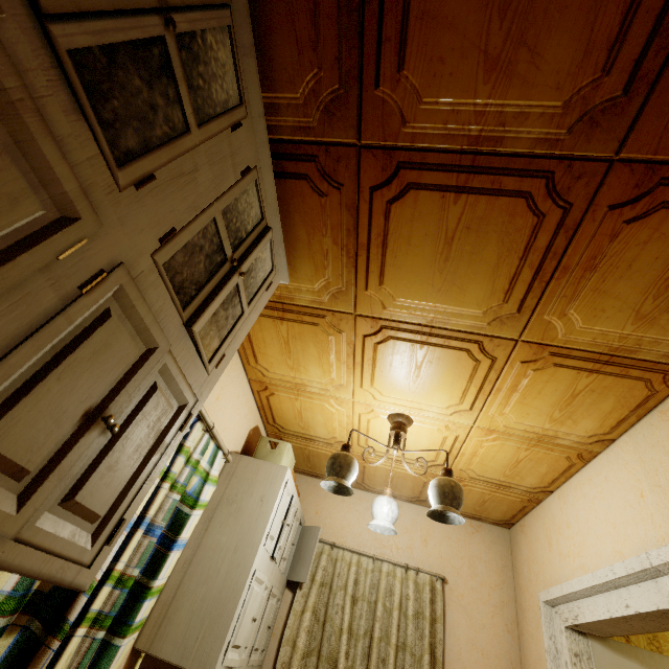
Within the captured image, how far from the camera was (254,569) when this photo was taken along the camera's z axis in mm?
2045

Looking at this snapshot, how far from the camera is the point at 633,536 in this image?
1733 millimetres

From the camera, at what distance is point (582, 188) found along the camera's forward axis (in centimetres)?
115

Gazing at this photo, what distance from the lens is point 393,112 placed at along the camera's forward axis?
1136 mm

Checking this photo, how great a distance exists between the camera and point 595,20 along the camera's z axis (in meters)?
0.88

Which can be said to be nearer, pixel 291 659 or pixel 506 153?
pixel 506 153

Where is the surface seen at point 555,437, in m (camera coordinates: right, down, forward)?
(1.40, 0.65, 2.12)

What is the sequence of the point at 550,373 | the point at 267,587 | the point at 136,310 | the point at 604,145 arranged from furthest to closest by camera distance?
1. the point at 267,587
2. the point at 550,373
3. the point at 604,145
4. the point at 136,310

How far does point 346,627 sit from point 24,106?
3561mm

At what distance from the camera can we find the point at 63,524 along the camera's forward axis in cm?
71

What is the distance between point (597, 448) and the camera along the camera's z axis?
209 cm

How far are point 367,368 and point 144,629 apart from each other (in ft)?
6.23

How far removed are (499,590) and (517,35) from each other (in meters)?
3.83

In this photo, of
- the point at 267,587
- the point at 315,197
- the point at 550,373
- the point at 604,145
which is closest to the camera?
the point at 604,145

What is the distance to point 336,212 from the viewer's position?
145 centimetres

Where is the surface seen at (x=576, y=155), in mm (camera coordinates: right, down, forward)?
(787, -583, 1088)

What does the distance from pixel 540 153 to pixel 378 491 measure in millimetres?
3295

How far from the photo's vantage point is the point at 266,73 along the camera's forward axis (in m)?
1.15

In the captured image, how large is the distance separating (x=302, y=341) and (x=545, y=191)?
143cm

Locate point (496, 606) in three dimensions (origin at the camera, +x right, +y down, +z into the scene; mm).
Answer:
(1393, 2348, 2885)

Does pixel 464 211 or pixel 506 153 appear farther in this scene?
pixel 464 211

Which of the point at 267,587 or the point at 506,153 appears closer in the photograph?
the point at 506,153

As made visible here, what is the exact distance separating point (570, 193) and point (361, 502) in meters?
3.29
